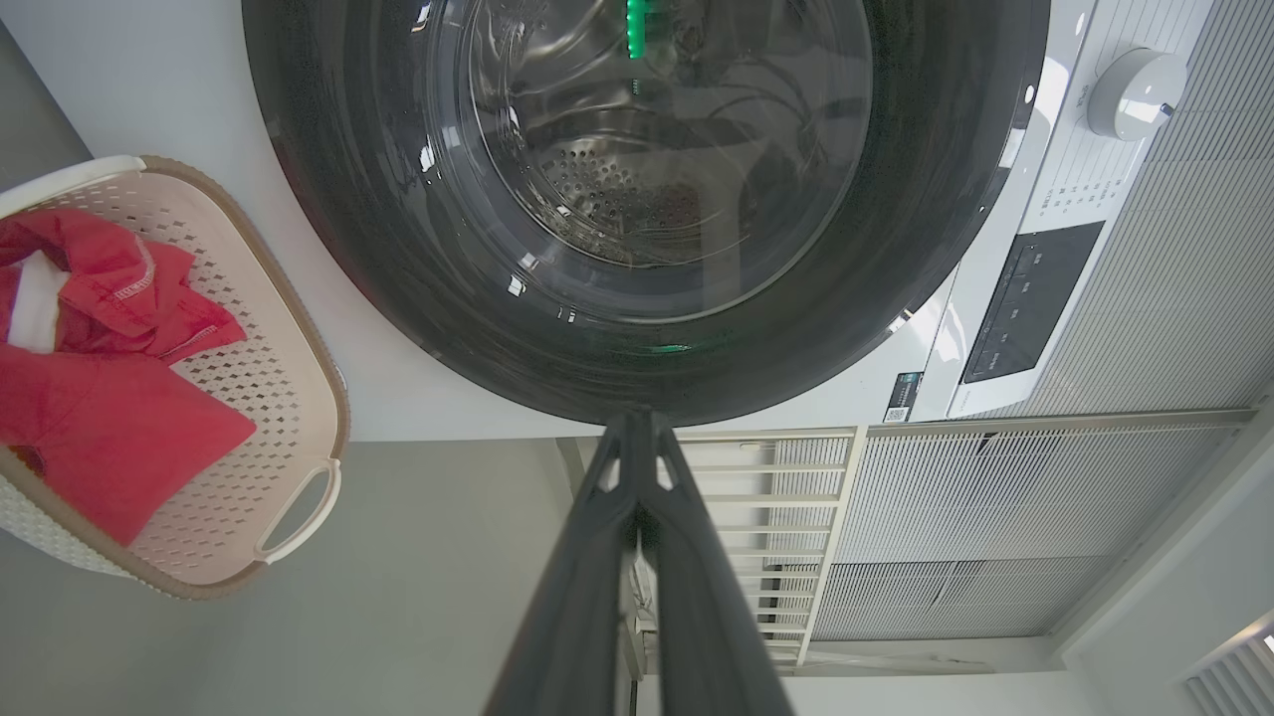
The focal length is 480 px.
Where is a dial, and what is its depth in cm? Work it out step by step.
Pixel: (1135, 80)
Endpoints: (1121, 139), (1149, 48)
Apparent size = √((1149 - 1121)² + (139 - 48)²) = 95 px
Real size ≈ 5.8 cm
Distance from the camera = focal length · real size / apparent size = 480 · 5.8 / 95 = 29.3 cm
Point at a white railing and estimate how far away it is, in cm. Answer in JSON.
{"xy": [755, 487], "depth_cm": 181.8}
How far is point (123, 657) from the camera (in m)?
0.401
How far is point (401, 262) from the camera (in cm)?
38.3
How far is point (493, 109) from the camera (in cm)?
36.4
